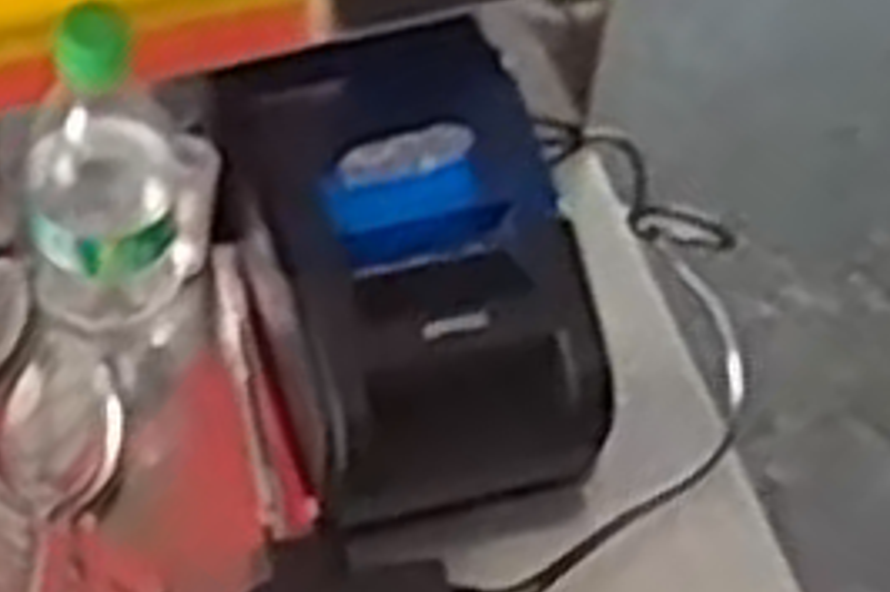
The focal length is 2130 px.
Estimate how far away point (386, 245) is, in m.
0.762
